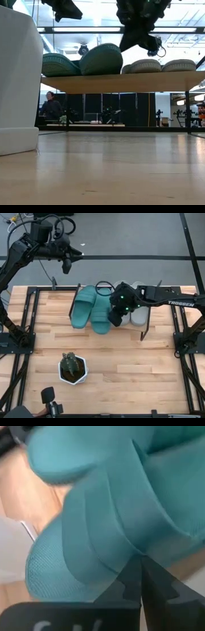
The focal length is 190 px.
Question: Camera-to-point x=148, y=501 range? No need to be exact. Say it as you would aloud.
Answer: twelve centimetres

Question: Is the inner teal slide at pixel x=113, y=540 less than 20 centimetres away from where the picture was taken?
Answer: yep

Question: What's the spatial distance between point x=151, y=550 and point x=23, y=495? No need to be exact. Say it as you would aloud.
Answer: forty-two centimetres

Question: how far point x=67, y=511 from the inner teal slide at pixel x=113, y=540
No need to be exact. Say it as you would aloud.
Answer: five centimetres

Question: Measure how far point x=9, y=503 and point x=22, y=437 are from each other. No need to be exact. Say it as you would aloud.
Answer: seventeen centimetres

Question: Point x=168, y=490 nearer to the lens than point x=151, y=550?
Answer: nope

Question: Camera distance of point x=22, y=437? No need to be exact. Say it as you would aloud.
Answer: forty-nine centimetres

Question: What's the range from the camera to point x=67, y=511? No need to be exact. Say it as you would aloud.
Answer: sixteen centimetres

